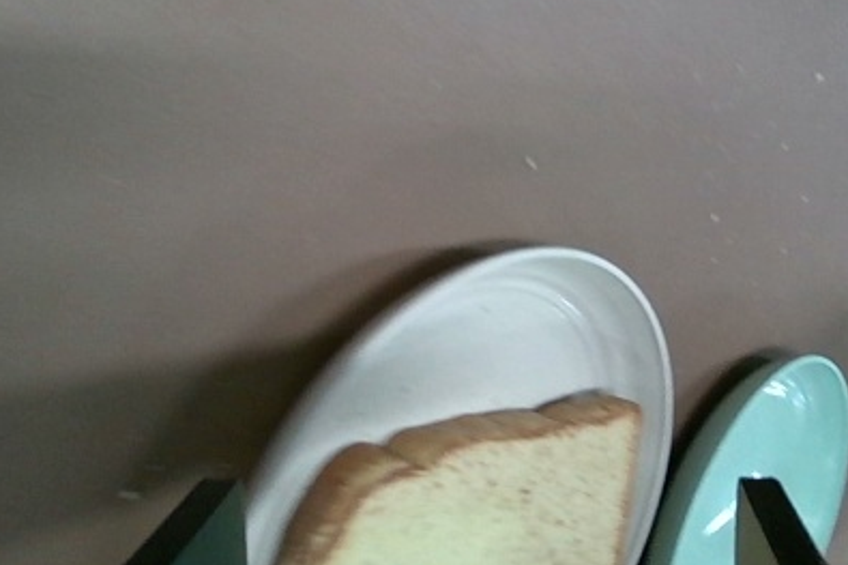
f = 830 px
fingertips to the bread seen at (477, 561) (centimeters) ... 13
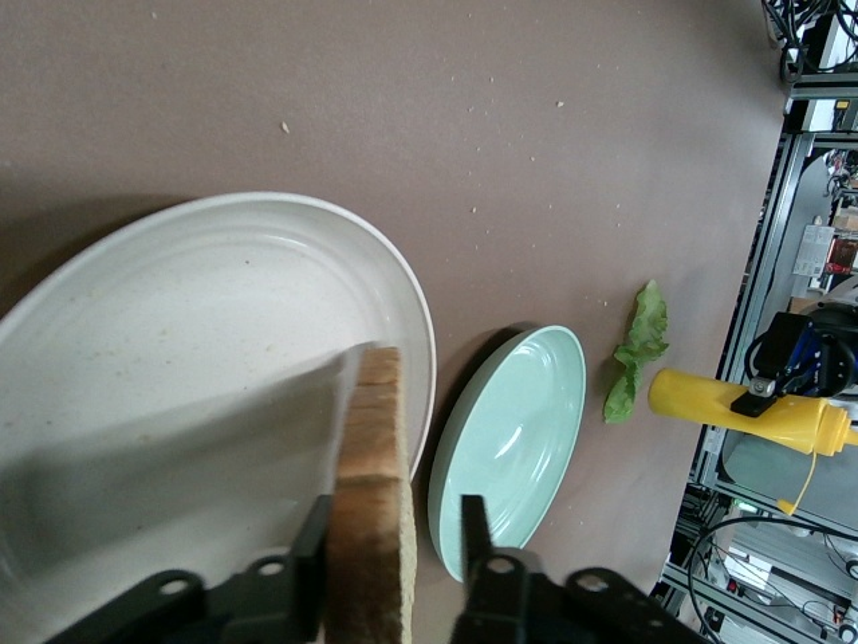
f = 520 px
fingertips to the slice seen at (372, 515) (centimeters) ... 3
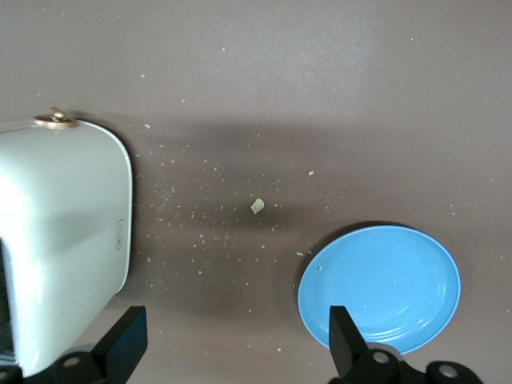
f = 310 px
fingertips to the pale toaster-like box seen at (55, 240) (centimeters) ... 17
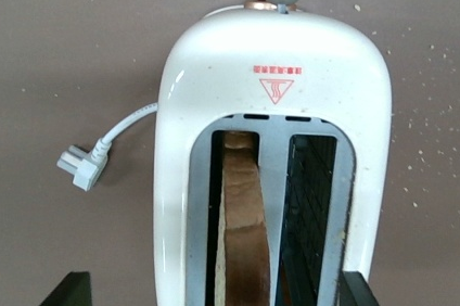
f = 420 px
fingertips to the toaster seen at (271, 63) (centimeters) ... 10
